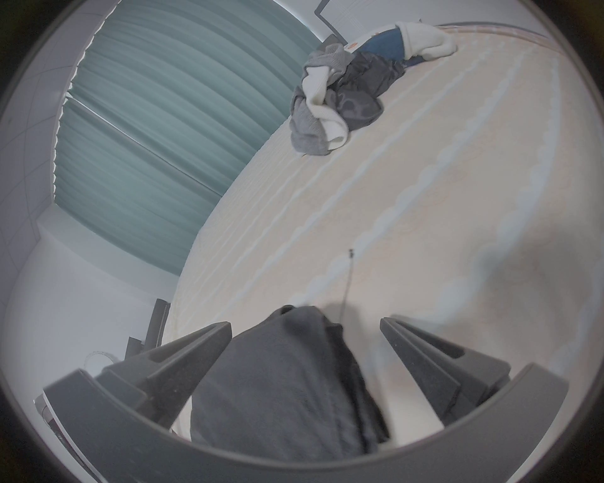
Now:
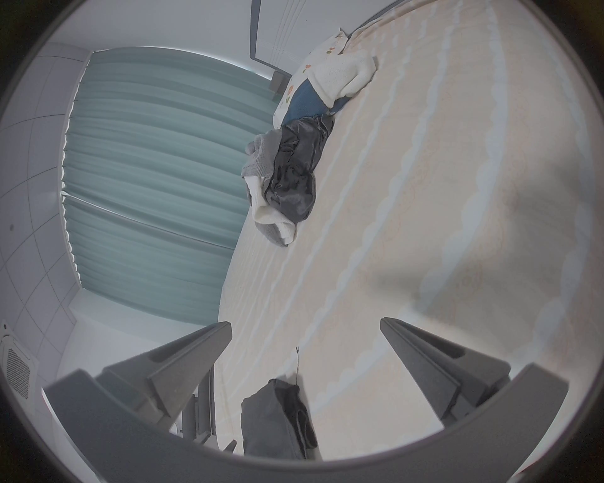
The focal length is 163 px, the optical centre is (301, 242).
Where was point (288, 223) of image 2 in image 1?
[343, 125]
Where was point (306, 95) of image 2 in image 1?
[389, 38]
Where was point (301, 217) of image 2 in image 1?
[362, 122]
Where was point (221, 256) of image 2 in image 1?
[208, 201]
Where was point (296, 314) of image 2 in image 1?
[349, 208]
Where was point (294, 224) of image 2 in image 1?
[349, 130]
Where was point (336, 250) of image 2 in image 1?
[426, 135]
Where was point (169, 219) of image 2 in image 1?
[166, 146]
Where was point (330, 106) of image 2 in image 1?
[407, 58]
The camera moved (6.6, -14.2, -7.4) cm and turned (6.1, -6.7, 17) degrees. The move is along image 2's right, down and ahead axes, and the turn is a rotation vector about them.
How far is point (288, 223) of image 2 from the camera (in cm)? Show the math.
Same point in image 1: (343, 125)
Lens distortion: too large to triangulate
Depth by eye: about 31.5 cm
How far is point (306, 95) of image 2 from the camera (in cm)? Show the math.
Same point in image 1: (389, 38)
Lens distortion: too large to triangulate
Depth by eye: about 26.0 cm
